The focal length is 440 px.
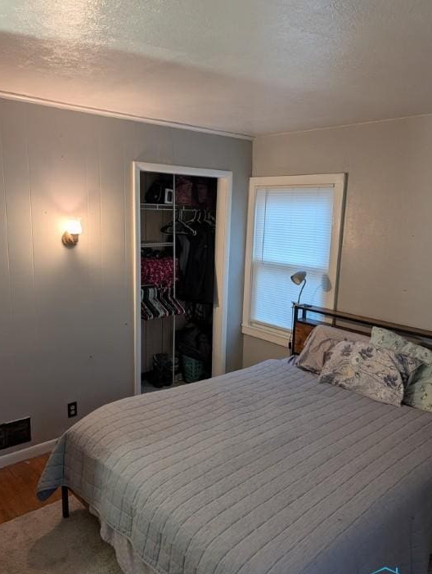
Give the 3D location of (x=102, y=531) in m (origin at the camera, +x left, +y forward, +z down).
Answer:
(0.56, 2.17, 1.21)

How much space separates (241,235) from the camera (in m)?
4.22

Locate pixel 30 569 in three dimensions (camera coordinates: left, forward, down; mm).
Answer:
(921, 2164, 1405)

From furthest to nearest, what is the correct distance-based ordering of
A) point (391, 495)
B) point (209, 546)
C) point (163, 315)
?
point (163, 315) > point (391, 495) > point (209, 546)

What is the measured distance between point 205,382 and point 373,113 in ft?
6.96

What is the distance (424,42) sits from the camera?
64.8 inches

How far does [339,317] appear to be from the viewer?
11.2ft

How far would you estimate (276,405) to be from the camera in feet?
8.75

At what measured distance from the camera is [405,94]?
242 centimetres

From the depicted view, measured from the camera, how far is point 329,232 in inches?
141

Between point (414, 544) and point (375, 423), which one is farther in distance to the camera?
point (375, 423)

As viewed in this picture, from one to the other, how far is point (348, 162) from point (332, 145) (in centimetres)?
20

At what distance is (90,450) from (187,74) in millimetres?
1942

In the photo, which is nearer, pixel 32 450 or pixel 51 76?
pixel 51 76

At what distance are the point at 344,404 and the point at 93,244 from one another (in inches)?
81.5

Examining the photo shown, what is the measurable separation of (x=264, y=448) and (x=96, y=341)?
1709 mm

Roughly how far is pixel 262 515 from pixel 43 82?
243 centimetres

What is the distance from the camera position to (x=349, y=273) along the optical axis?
3.47 m

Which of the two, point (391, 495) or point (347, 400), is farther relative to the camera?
point (347, 400)

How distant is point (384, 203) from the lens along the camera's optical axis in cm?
320

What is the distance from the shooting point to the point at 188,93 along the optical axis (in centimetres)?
252

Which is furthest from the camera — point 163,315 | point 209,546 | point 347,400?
point 163,315

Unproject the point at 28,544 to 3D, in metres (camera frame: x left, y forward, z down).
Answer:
(1.01, 2.33, 1.38)
